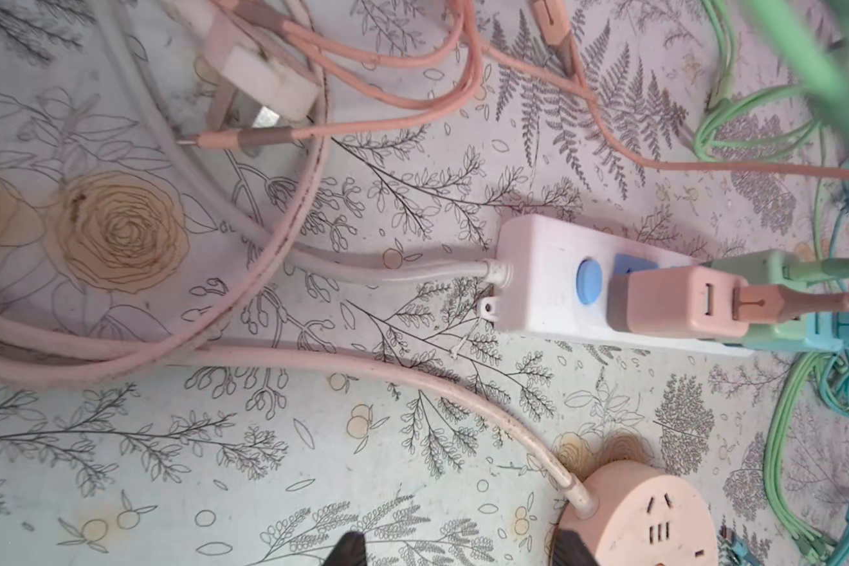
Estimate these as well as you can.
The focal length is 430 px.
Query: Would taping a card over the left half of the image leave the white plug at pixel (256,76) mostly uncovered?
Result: No.
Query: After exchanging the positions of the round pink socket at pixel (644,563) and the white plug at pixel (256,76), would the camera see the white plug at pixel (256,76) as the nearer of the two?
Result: No.
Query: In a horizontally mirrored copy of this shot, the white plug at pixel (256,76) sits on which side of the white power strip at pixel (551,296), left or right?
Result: Right.
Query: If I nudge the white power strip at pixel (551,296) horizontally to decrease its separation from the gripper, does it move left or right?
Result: Left.
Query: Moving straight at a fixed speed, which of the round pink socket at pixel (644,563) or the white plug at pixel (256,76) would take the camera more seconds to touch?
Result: The round pink socket.
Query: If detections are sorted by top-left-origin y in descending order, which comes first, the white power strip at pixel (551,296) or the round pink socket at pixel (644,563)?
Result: The round pink socket.
